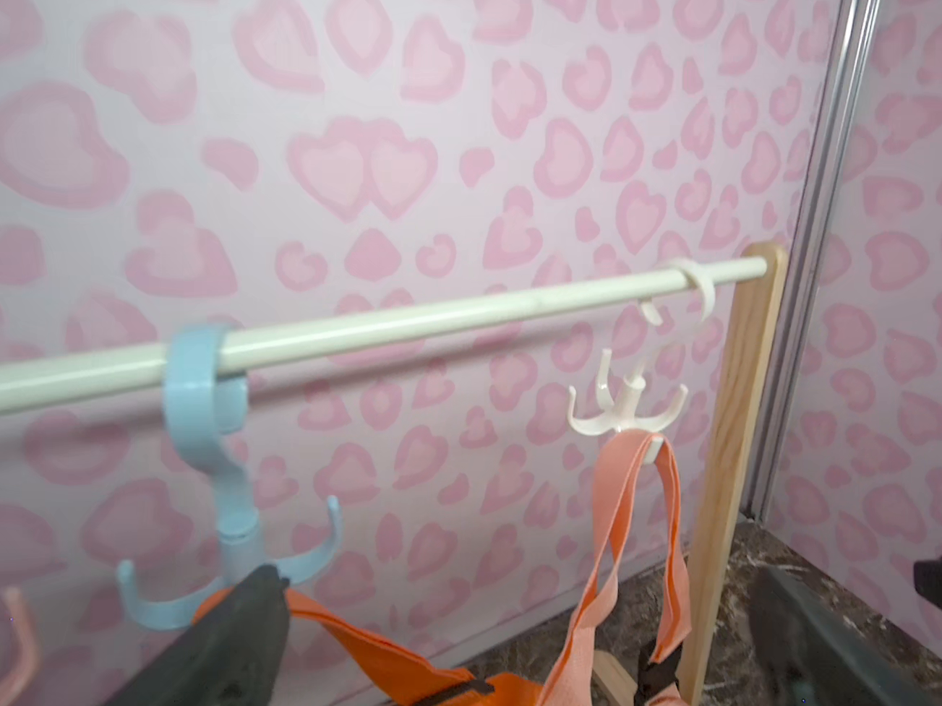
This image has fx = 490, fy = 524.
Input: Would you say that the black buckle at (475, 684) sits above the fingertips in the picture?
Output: no
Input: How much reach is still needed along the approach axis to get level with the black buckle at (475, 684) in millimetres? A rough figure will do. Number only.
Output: 87
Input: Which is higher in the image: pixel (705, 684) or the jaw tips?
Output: the jaw tips
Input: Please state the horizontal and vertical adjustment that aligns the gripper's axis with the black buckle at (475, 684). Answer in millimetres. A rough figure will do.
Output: 21 left and 197 down
